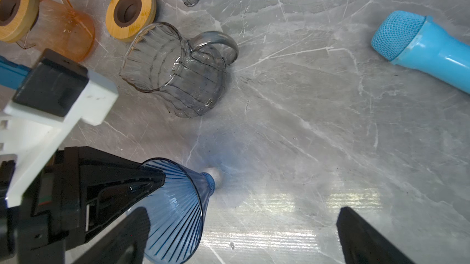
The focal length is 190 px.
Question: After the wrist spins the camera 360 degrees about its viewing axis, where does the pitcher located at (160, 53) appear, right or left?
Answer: left

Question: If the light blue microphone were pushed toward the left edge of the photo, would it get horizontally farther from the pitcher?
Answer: no

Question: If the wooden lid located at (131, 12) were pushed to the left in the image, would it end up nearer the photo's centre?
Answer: no

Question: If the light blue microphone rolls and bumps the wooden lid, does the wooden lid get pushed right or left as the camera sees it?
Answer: left

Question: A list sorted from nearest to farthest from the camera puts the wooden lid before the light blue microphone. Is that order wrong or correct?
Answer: wrong

